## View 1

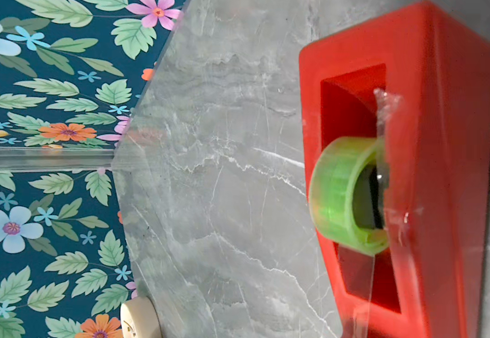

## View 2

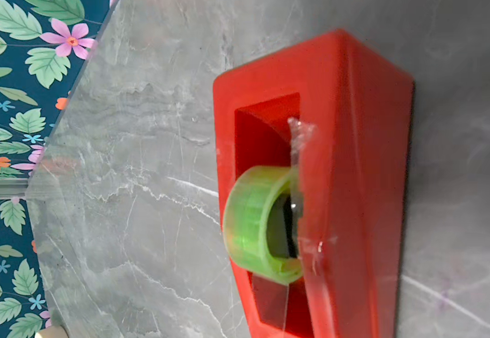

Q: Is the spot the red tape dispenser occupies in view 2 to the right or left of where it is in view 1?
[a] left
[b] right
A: a
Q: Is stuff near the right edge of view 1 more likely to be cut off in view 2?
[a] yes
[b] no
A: b
